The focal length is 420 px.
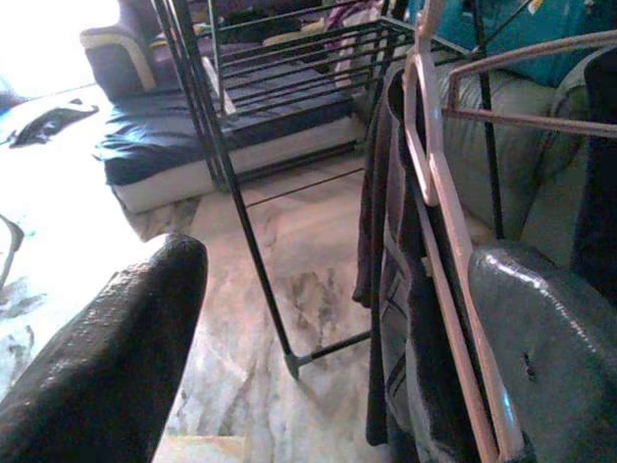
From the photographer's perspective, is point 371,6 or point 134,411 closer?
point 134,411

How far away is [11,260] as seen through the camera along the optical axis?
1255 millimetres

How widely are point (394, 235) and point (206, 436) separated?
73.2cm

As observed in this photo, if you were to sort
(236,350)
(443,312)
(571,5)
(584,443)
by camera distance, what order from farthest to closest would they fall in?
(236,350), (571,5), (443,312), (584,443)

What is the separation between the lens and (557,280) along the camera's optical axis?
72 mm

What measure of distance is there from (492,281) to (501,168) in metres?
0.916

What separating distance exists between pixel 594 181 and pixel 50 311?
1229mm

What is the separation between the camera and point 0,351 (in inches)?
40.68

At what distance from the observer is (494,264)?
0.089 m

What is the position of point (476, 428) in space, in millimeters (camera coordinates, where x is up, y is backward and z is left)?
(-71, -147, -60)

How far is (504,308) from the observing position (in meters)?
0.084

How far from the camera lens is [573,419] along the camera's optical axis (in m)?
0.062

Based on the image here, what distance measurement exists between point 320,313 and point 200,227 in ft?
1.665

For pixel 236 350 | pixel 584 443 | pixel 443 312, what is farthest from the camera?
pixel 236 350

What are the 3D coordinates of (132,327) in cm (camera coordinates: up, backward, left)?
(-1.5, -6.5, 2.8)

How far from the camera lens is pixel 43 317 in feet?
3.606

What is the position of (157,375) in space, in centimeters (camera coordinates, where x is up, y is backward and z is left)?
(-2.5, -7.3, 2.6)

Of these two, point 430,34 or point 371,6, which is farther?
point 371,6

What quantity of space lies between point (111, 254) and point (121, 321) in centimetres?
131.7

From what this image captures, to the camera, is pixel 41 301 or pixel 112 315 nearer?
pixel 112 315

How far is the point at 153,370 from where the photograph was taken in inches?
2.78

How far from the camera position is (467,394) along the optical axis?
5.60 inches
